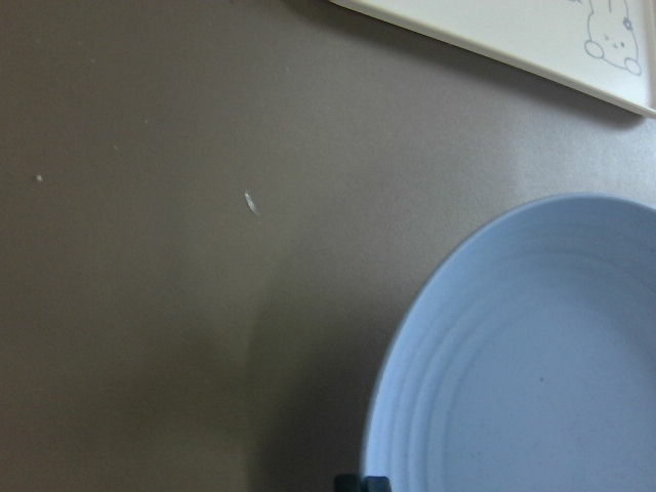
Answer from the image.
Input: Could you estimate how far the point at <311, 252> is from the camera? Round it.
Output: Maybe 20 centimeters.
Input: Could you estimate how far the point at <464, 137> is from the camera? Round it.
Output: Maybe 25 centimeters.
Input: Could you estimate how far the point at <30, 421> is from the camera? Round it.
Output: Maybe 16 centimeters.
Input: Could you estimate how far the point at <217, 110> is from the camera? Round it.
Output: Maybe 20 centimeters.
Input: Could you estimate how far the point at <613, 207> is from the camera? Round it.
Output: Maybe 20 centimeters.
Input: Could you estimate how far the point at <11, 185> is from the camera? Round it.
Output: Maybe 16 centimeters.
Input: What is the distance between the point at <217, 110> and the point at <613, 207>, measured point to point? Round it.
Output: About 17 centimeters.
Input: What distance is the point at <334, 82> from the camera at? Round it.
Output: It's about 22 centimeters away.
